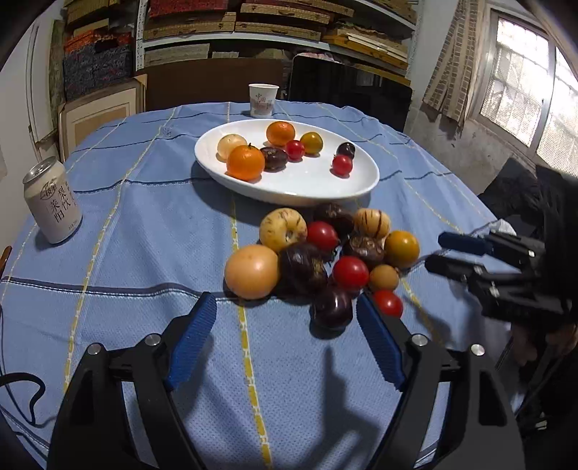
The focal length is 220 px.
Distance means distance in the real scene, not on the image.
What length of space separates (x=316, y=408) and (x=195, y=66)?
1.437 metres

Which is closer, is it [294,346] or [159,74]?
[294,346]

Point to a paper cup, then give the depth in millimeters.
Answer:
[263, 99], 447 millimeters

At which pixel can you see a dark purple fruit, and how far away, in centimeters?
[332,307], 14.5 centimeters

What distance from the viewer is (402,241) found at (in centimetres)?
19.0

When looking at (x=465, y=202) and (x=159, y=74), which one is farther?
(x=159, y=74)

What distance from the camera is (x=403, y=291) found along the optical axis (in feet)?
0.614

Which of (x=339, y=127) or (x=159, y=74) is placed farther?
(x=159, y=74)

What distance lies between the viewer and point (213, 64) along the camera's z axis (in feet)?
3.037

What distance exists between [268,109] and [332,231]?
42.2 centimetres

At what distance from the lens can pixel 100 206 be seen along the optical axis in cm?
20.9

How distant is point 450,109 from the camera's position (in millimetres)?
975

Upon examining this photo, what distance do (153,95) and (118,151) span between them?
98.4 centimetres

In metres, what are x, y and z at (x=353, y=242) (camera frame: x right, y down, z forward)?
(0.061, 0.003, 0.197)

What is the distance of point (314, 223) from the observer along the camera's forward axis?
0.201m

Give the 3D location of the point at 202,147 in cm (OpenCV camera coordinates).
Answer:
(-11.2, -12.2, 26.6)

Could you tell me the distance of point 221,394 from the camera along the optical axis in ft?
0.356

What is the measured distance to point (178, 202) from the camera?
0.756ft

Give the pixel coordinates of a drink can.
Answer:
[52,203]

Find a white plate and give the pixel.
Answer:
(311,188)

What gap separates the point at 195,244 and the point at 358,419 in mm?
195
